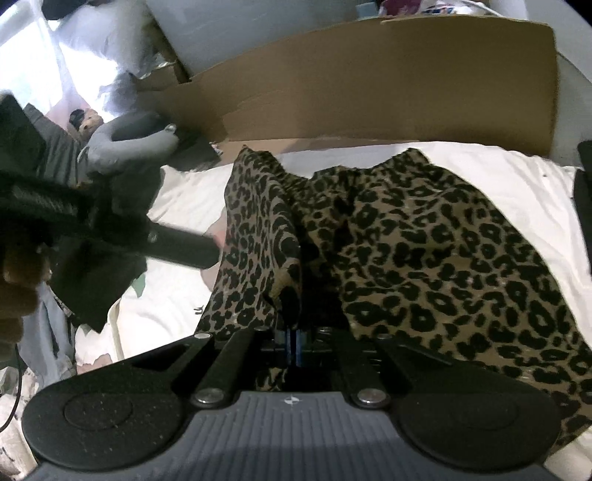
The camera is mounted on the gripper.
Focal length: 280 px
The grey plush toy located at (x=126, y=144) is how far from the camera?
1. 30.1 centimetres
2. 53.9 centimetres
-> 2.
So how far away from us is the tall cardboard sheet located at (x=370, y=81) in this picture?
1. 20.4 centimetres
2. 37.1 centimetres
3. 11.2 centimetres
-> 2.
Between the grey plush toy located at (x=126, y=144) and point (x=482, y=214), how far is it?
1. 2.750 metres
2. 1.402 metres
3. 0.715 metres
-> 3.
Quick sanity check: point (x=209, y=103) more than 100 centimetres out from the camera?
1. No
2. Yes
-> 1.
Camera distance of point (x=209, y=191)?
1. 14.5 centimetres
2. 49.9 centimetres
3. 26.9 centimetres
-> 2.
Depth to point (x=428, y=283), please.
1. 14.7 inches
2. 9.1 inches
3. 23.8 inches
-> 2.
